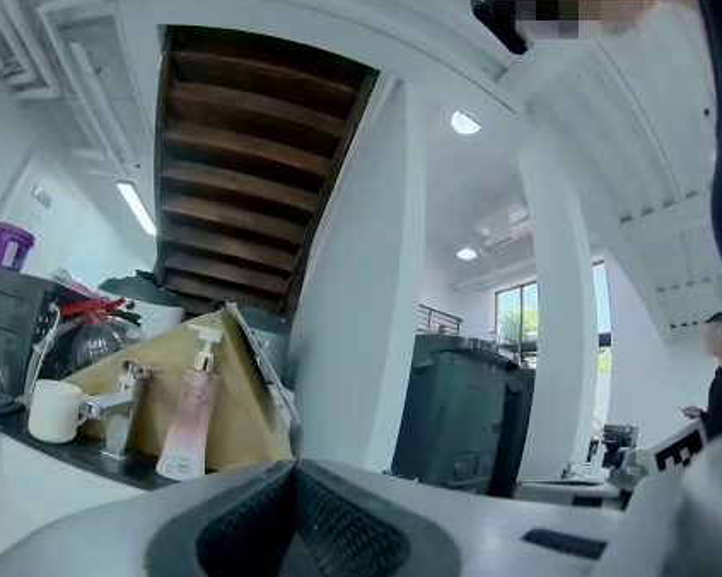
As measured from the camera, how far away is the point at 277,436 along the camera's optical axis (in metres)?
0.44

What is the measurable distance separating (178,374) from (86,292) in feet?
2.03

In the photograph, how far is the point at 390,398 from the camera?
76.3cm

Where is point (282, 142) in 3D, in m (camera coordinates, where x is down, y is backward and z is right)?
(-1.019, -1.650, -0.484)

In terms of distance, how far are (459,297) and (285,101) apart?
18.937ft

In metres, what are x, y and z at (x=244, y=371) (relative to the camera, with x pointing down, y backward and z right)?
(0.142, -0.400, -0.199)

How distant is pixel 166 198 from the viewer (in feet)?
5.27

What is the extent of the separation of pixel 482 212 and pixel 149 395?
4869 mm

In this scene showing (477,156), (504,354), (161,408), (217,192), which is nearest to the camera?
(161,408)

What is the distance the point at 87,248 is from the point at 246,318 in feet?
8.64

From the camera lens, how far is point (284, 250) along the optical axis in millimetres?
2158

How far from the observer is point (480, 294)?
6.27 metres

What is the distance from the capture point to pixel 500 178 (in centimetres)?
363.6

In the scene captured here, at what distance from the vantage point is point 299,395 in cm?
160.9

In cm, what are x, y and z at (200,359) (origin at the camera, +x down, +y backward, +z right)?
(10.6, -33.8, -24.7)

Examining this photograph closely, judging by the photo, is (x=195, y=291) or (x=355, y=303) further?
(x=195, y=291)

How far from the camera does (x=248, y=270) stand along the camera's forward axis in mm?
2198

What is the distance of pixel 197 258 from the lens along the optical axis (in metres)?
2.02

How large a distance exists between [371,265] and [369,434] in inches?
27.27

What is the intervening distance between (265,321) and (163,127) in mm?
1486

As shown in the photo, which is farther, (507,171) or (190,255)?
(507,171)

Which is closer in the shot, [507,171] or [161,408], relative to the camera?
[161,408]

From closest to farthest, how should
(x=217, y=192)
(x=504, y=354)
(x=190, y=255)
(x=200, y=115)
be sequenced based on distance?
(x=504, y=354) < (x=200, y=115) < (x=217, y=192) < (x=190, y=255)
